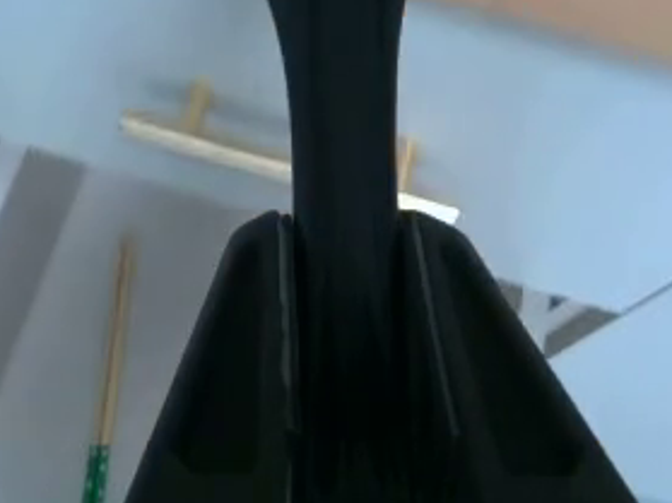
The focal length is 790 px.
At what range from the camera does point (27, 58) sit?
13.83 inches

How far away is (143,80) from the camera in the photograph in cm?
35.1

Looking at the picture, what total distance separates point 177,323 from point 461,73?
36.3 cm

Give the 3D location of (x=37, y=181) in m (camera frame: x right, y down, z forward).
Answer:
(-0.197, -0.046, 0.507)

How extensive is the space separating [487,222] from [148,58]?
193 millimetres

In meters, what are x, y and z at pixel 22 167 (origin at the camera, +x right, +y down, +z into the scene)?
(-0.193, -0.052, 0.475)

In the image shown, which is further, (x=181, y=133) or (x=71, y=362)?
(x=71, y=362)

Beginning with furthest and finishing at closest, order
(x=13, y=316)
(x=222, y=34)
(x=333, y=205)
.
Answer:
(x=13, y=316)
(x=222, y=34)
(x=333, y=205)

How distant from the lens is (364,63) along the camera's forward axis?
0.418 ft

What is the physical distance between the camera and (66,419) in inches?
21.85

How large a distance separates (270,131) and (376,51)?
24.0 cm

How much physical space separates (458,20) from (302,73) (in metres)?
0.165

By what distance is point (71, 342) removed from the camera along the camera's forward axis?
0.574m

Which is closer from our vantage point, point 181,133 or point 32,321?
point 181,133

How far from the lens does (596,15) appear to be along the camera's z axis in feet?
0.801

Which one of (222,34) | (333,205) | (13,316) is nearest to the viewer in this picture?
(333,205)

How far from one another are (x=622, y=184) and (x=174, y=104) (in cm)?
20.6

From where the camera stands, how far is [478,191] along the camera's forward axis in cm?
39.0

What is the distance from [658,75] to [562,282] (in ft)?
0.673

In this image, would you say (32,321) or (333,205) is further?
(32,321)

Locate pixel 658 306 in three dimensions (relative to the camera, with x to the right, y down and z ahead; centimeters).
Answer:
(19.0, 3.3, 47.9)

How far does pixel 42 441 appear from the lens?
21.53 inches

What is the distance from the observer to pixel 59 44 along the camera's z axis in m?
0.336
